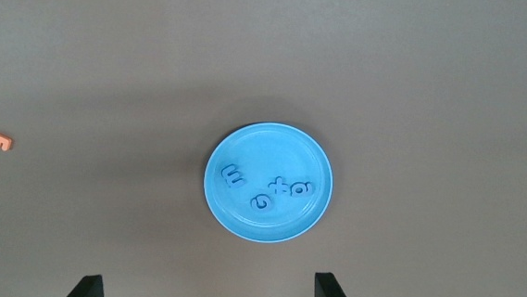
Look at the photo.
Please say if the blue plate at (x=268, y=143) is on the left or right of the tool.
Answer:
right
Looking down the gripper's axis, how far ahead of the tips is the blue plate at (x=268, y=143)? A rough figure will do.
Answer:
39 cm
